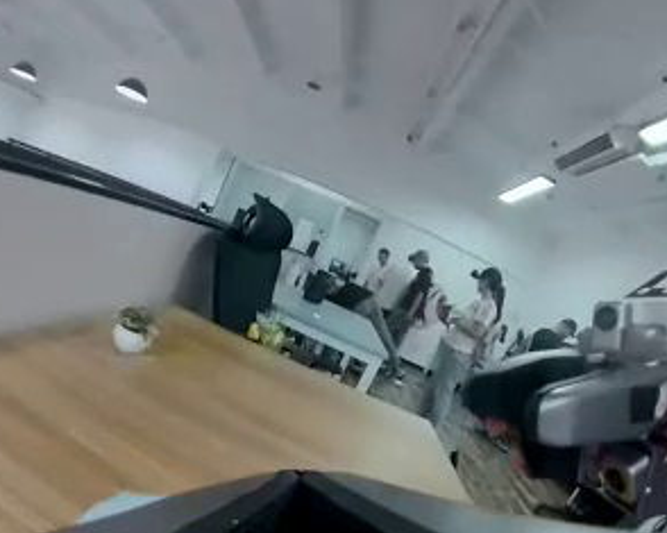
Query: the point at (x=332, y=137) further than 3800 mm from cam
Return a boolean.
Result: true
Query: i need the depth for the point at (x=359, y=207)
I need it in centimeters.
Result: 561.0 cm
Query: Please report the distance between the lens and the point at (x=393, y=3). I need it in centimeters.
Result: 306.7 cm
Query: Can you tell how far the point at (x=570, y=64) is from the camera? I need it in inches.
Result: 100.9 in
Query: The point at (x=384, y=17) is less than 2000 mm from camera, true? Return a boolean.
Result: false
